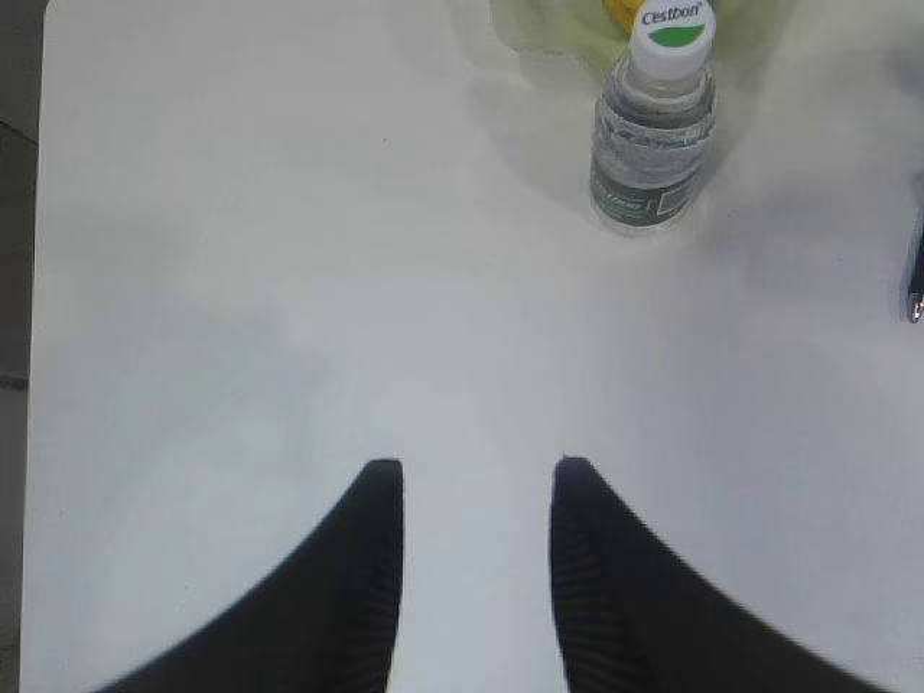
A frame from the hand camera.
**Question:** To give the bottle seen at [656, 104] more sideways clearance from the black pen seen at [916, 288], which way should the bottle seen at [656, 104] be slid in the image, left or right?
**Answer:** left

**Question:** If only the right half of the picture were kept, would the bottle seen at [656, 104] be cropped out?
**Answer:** no

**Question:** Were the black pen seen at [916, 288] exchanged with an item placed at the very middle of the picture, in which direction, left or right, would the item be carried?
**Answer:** right

